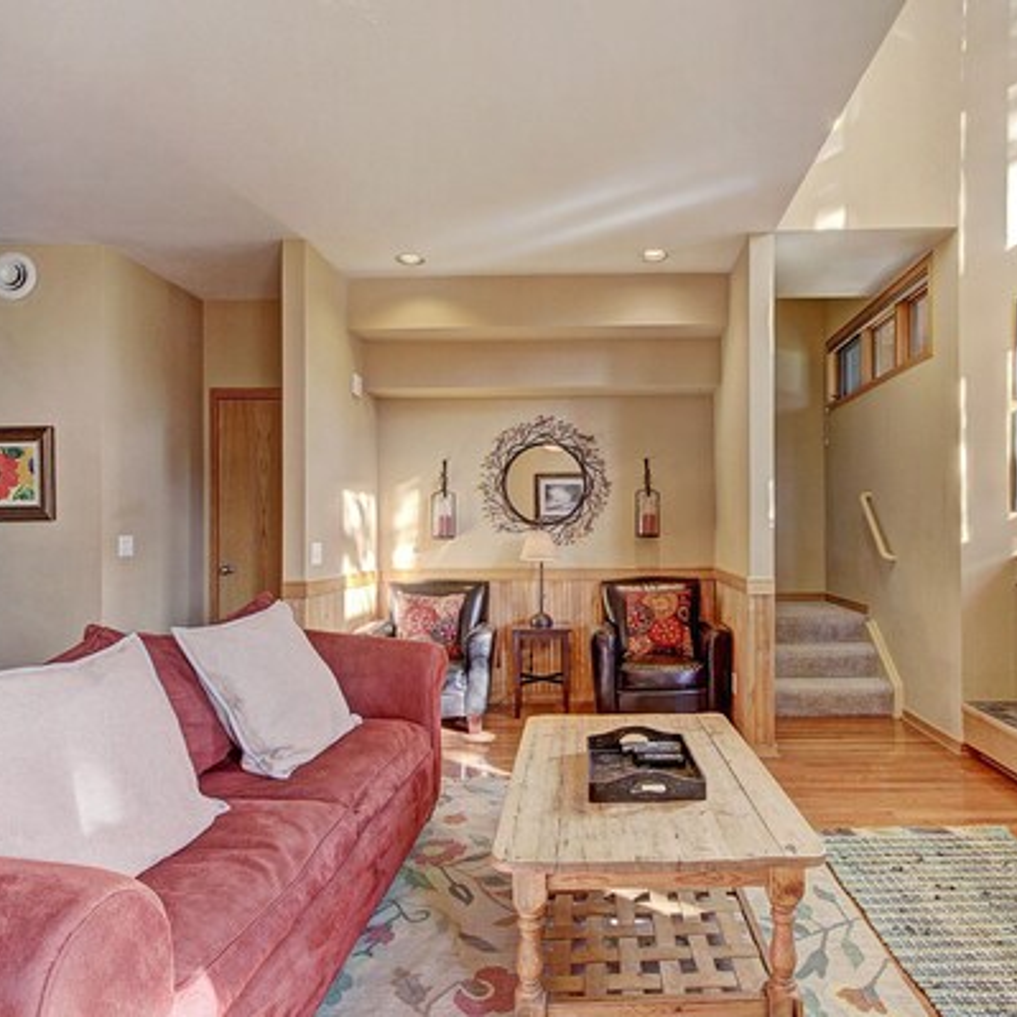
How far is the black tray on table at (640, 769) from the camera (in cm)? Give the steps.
Edge pixels: (588, 778), (703, 776)
Real size ~ 33.7 cm
Apparent size = sqrt((703 - 588)**2 + (778 - 776)**2) = 115 px
Focal length ~ 770 px
Distance from the camera = focal length * real size / apparent size = 770 * 33.7 / 115 = 225.6 cm
